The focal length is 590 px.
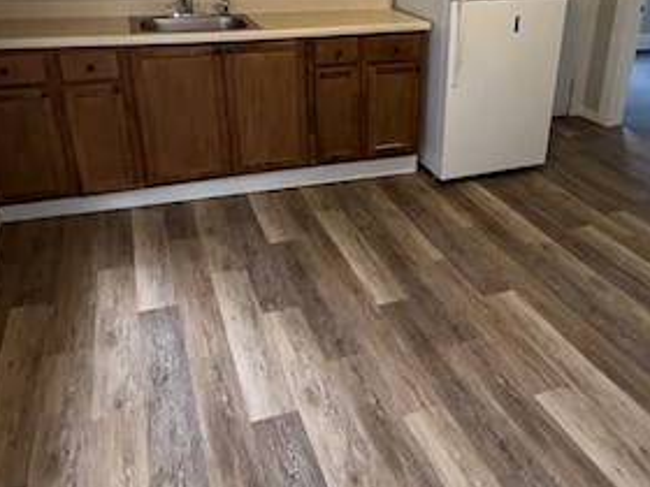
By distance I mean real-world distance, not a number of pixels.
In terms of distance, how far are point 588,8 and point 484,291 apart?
2.75m

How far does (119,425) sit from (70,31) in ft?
6.12

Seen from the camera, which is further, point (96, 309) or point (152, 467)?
point (96, 309)

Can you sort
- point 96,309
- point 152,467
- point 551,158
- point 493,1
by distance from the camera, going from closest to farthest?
point 152,467
point 96,309
point 493,1
point 551,158

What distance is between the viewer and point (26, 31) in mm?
2793

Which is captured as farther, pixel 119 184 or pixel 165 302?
pixel 119 184

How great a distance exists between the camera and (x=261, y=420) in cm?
191

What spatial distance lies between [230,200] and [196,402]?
145 centimetres

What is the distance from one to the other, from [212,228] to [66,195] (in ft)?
2.43

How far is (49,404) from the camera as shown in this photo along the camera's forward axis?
2014 millimetres

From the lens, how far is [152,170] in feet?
10.1

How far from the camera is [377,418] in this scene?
1.89 meters

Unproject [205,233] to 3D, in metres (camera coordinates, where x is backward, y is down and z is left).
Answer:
(-2.93, -0.07, 0.55)

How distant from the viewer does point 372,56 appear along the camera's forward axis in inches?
121

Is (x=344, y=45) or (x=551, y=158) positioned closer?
(x=344, y=45)

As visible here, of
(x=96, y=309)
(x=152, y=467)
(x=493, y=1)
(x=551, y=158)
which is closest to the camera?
(x=152, y=467)

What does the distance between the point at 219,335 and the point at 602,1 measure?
359 centimetres

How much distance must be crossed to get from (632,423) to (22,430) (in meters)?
1.84

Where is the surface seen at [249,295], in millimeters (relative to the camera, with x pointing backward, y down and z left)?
(-2466, 192, 285)

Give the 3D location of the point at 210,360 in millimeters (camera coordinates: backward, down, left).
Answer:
(-2153, 385, 377)

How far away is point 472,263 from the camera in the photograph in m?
2.61

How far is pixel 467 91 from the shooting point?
3.08 m

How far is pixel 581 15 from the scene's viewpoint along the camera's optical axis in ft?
13.0
